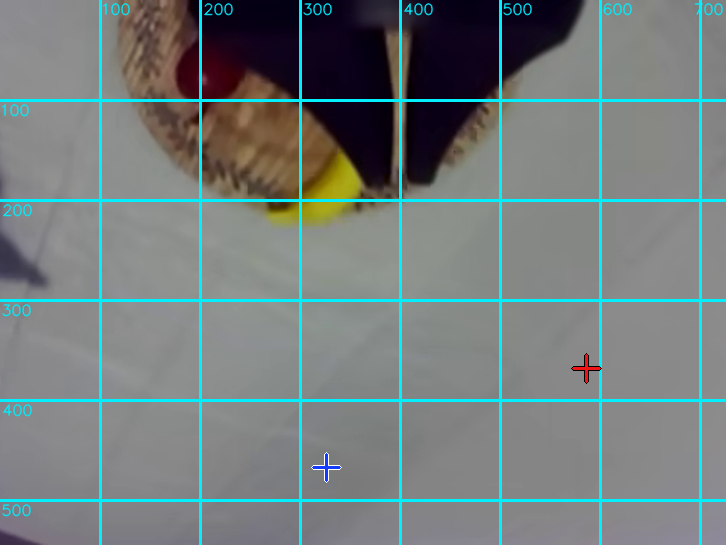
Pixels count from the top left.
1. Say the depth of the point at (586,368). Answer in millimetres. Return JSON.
{"answer_mm": 647}
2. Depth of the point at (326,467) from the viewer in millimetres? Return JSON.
{"answer_mm": 803}
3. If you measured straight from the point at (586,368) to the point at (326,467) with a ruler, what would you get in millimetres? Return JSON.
{"answer_mm": 404}
